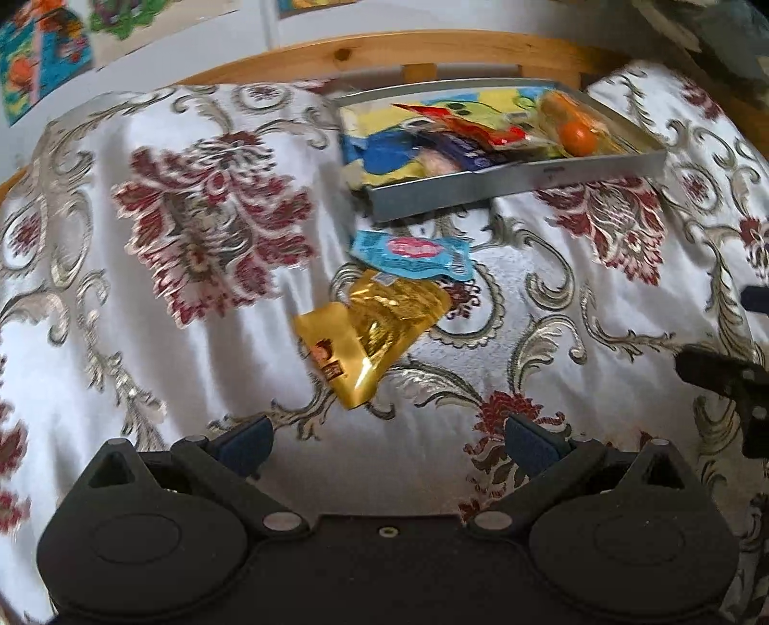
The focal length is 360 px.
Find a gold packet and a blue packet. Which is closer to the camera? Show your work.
Gold packet: pixel (353, 343), depth ≈ 20.4 cm
Blue packet: pixel (407, 256), depth ≈ 25.9 cm
Compare the depths: 20.4 < 25.9
Closer: gold packet
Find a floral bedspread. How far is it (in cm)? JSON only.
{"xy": [172, 224], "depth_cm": 19.0}
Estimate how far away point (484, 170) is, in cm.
26.4
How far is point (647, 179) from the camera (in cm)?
30.0
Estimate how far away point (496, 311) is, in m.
0.235
